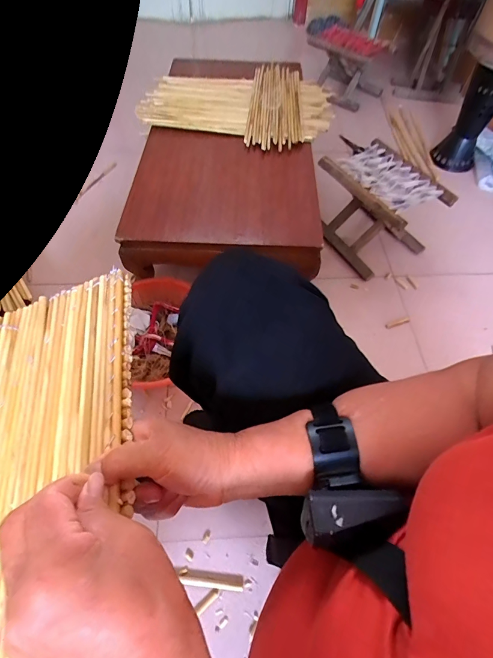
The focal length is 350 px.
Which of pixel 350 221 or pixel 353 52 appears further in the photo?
pixel 353 52

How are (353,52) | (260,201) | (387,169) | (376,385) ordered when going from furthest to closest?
(353,52) > (387,169) > (260,201) > (376,385)

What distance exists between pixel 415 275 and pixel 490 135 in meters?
0.801

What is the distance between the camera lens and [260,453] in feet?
0.879

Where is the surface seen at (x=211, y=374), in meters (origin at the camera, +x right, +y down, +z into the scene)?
(-0.031, 0.041, 0.314)

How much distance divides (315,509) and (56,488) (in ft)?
0.546

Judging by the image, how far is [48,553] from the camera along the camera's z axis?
166 millimetres

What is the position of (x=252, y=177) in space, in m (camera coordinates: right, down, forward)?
(0.016, -0.380, 0.873)

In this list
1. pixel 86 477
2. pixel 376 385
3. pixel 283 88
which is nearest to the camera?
pixel 86 477

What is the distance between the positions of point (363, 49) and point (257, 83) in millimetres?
646

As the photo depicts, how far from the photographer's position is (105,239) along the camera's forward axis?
1.026m

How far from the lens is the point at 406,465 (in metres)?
0.265

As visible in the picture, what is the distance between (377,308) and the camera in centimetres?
88.8

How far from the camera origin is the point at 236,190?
83.7cm

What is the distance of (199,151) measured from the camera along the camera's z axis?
0.935 meters

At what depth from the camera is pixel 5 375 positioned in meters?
0.333

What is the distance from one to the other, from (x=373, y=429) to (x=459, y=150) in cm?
145.6

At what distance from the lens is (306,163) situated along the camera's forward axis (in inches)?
34.13

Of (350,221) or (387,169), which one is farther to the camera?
(350,221)

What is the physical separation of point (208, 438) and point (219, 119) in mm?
1021

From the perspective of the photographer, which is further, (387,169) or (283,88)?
(283,88)

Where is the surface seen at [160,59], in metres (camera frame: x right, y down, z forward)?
(-0.288, -0.898, 1.158)

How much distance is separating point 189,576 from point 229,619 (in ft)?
0.294
